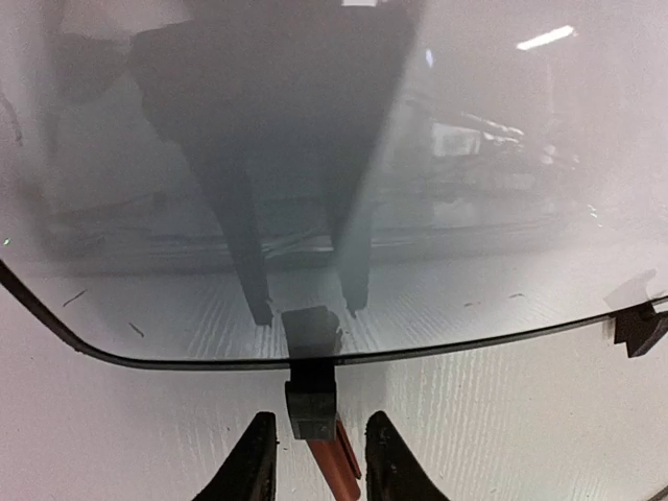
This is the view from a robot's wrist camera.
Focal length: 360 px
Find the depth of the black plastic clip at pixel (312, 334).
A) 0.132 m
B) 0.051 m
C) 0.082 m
C)
